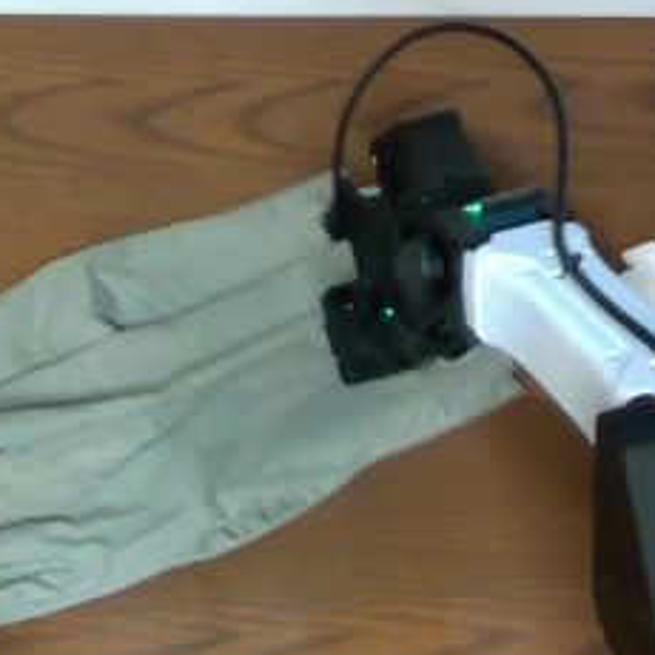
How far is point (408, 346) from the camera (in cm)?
86.2
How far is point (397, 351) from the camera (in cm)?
87.8
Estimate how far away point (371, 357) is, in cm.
88.3
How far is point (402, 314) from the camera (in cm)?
84.3
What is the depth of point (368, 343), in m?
0.88
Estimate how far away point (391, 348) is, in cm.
87.8
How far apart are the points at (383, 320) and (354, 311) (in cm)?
3.0
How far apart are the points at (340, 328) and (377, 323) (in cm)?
2.6
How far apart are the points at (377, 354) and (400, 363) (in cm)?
1.7
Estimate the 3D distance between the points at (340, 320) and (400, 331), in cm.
4.8
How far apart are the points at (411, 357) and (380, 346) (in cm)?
2.3
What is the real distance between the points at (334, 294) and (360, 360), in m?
0.05
